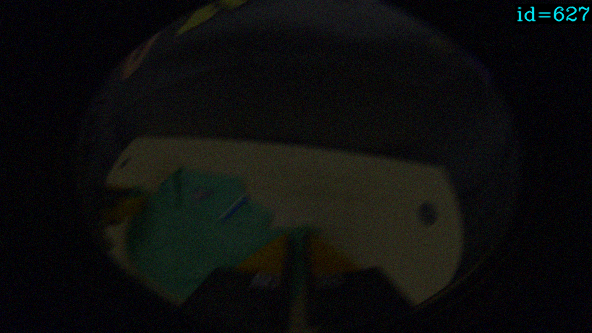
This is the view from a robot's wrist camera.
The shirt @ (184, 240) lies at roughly 14.4 cm from the camera.
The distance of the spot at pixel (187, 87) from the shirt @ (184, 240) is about 31.2 cm.
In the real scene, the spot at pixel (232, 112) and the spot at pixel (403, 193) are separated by 36.3 cm, point to point.
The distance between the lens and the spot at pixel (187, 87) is 18.7 cm.
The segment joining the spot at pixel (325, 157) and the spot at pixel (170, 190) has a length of 30.3 cm.
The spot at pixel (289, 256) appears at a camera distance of 9.5 cm.
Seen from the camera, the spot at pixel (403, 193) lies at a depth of 21.6 cm.
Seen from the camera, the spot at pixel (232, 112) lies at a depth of 24.5 cm.
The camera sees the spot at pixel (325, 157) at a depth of 27.7 cm.
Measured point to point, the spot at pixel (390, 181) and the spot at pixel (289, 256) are 23.4 cm apart.
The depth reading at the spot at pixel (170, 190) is 19.5 cm.
